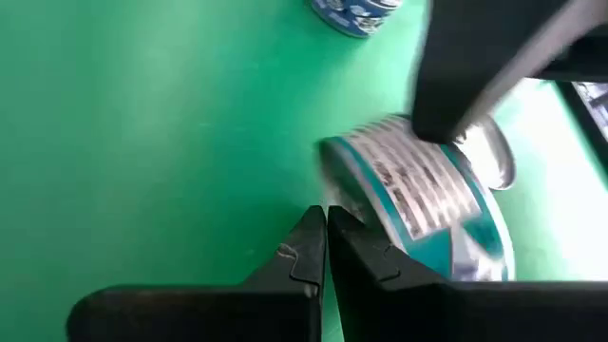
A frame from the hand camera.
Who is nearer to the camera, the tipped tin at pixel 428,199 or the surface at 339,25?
tipped tin at pixel 428,199
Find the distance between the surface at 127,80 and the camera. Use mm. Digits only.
143
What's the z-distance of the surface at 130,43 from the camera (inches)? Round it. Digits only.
6
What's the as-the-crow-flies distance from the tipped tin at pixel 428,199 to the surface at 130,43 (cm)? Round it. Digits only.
16
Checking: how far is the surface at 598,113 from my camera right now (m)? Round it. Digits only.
0.49
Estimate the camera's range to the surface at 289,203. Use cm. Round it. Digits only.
16
